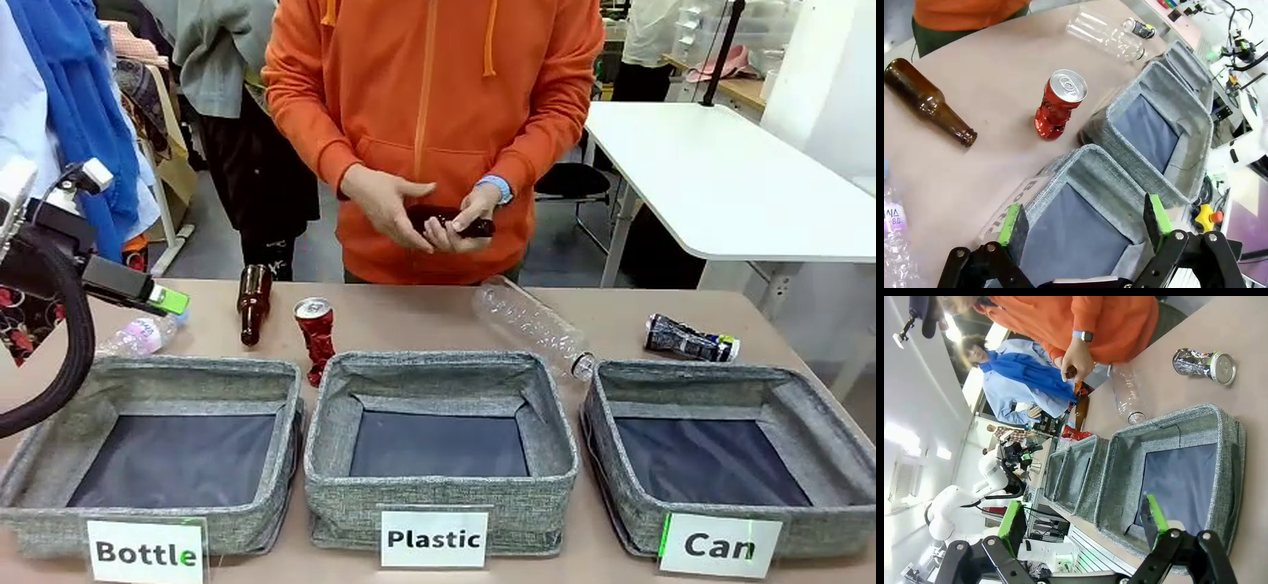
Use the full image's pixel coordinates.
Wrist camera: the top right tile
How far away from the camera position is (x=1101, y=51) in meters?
0.55

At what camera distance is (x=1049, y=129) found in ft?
1.13

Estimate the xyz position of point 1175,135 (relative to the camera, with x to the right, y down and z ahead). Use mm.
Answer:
(268, -31, 542)

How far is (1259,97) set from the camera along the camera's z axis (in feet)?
7.46

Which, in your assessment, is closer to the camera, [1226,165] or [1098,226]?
[1098,226]

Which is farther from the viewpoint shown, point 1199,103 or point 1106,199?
point 1199,103

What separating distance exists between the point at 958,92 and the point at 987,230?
0.23 m

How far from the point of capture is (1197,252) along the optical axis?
8.5 cm

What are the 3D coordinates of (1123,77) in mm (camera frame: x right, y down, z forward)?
(125, -184, 544)

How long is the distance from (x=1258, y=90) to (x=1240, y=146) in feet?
8.85

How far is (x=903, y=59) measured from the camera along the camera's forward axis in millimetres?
246

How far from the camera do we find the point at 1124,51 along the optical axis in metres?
0.60

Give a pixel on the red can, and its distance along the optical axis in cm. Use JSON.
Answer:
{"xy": [1059, 104], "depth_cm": 27.3}

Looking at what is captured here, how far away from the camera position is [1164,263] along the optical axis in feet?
0.25

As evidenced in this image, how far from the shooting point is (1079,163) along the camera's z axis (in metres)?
0.33

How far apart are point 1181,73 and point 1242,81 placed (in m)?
1.61

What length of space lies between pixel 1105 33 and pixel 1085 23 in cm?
6.9

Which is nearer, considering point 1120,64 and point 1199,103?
point 1199,103
